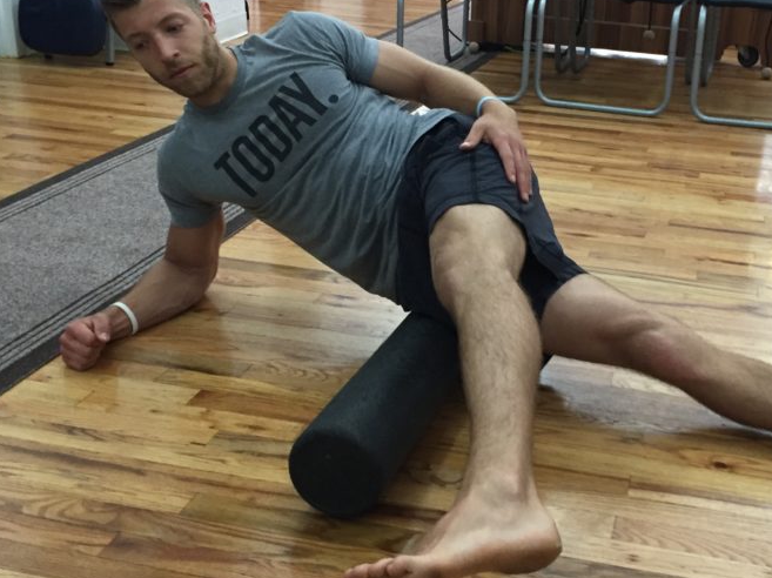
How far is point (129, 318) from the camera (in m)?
2.015
